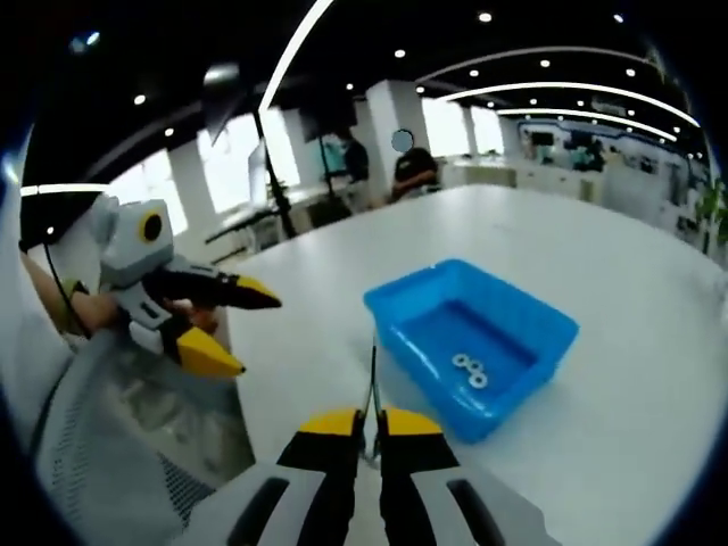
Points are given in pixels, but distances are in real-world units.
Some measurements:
What is the direct line distance between the point at column 233, row 129 and the point at column 309, row 224? No need to be exact.
2.45 m
Which is farther away in this picture, the point at column 346, row 420 or the point at column 458, row 428?
the point at column 458, row 428
Find the difference in distance from the camera, the point at column 515, row 274 versus the point at column 363, row 479. No need to be exact.
0.18 m
